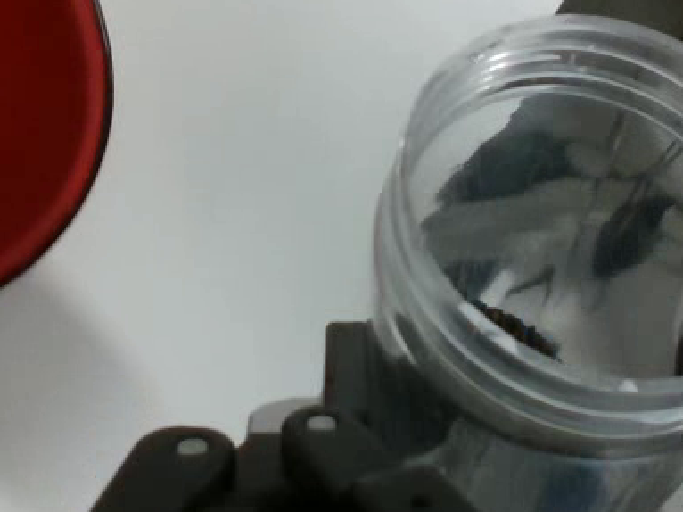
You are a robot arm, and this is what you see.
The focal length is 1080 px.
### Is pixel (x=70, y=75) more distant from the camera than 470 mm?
No.

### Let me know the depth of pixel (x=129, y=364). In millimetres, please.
Looks like 401 mm.

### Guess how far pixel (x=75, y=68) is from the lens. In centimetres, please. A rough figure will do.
Close to 34 cm.

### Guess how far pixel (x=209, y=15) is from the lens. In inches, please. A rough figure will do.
The depth is 17 in.

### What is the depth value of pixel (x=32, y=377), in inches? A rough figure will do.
The camera is 15 in from pixel (x=32, y=377).

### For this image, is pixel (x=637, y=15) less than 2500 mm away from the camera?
Yes.

